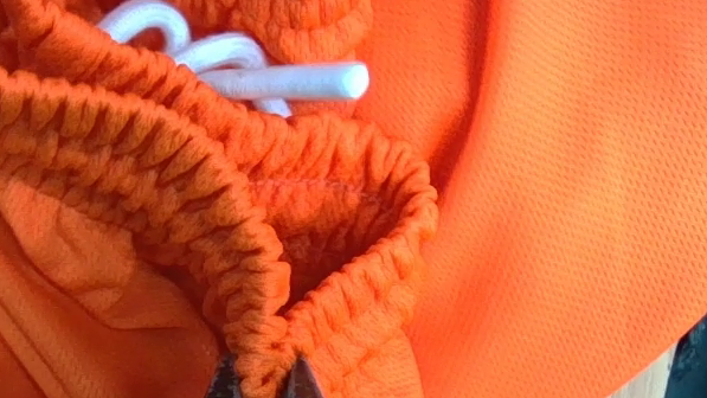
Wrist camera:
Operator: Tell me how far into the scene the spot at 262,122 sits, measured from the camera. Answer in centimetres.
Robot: 16.1 centimetres
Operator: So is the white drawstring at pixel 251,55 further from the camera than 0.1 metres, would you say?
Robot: Yes
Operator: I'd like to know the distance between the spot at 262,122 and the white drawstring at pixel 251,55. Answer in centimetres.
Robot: 1.7 centimetres
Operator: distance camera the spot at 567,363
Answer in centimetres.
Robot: 18.4 centimetres
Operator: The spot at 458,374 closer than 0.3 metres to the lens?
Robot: Yes
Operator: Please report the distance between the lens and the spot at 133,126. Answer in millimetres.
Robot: 138 millimetres
